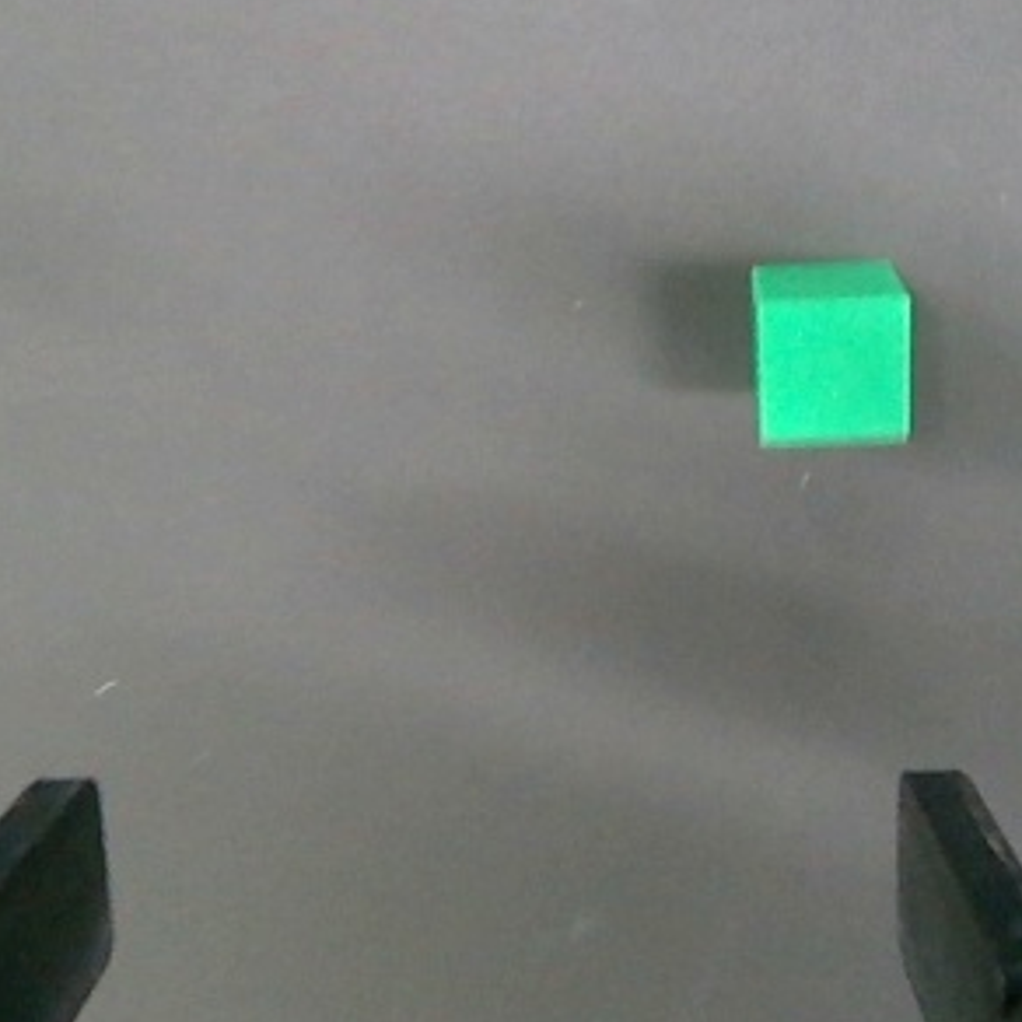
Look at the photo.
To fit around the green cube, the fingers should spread four centimetres.
